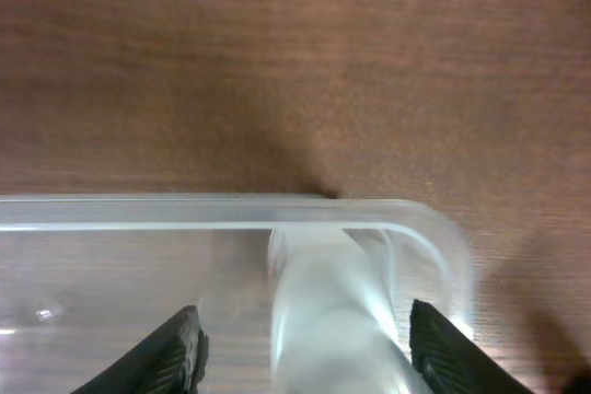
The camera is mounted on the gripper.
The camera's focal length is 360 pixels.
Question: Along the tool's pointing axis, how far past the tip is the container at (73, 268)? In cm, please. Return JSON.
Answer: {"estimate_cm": 7.4}

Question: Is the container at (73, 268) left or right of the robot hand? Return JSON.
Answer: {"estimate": "left"}

